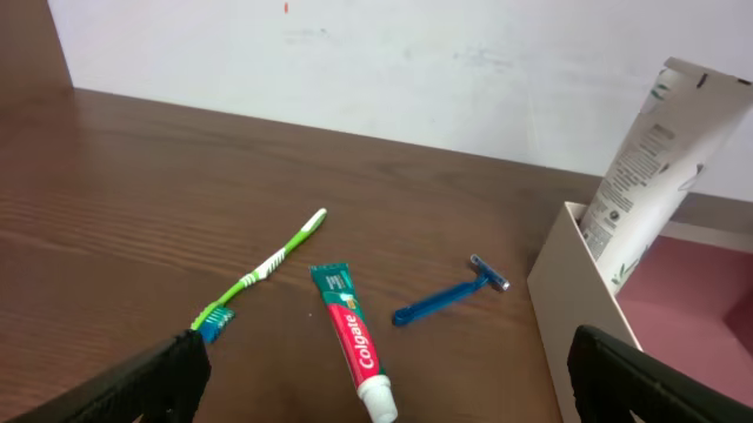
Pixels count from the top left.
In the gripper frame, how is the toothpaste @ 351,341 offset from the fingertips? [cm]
left by 1.9 cm / down by 12.4 cm / forward by 12.7 cm
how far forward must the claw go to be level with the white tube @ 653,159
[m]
0.170 m
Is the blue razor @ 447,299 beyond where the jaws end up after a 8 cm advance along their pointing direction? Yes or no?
yes
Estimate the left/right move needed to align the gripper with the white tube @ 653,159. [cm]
right by 18.1 cm
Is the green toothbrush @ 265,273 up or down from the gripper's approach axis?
down
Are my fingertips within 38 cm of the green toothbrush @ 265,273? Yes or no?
yes
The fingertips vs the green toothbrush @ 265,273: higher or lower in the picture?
lower
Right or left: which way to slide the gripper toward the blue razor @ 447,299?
right
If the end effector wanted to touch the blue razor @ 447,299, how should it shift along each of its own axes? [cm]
right by 5.8 cm / down by 13.9 cm / forward by 19.2 cm
